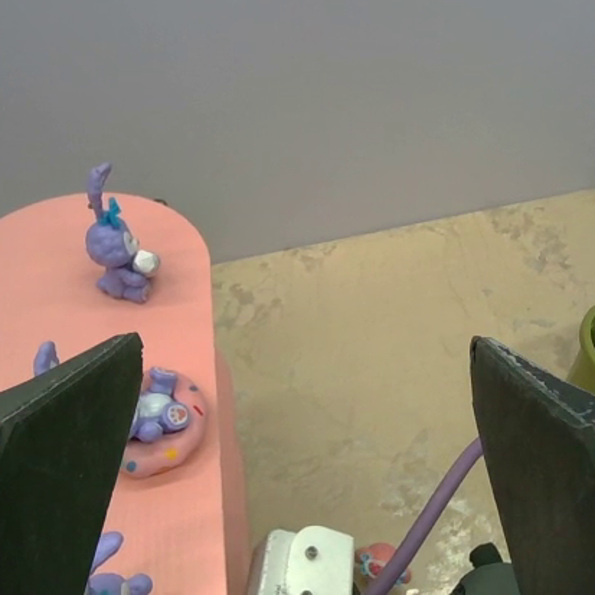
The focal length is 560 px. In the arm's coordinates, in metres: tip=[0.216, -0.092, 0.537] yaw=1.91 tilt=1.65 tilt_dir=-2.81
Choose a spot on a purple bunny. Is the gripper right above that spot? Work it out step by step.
Purple bunny: at (113, 248)
Where the gripper would land: (306, 559)
Gap right in the image: about -0.124 m
Gap up in the image: about 0.165 m
Image right, in the arm's axes = (cos(yaw), sin(yaw)) = (cos(1.91), sin(1.91)) = (-0.333, 0.943)
Image up, in the arm's axes = (-sin(yaw), cos(yaw)) = (-0.943, -0.333)
Move = gap right * image right + gap up * image up = -0.124 * (-0.333, 0.943) + 0.165 * (-0.943, -0.333) = (-0.114, -0.172) m
New position = tip + move = (0.216, -0.092) + (-0.114, -0.172) = (0.102, -0.264) m
Distance to move = sqrt((-0.114)^2 + (-0.172)^2) = 0.206 m
Lined up (within 0.02 m)? 0.206 >= 0.02, so no
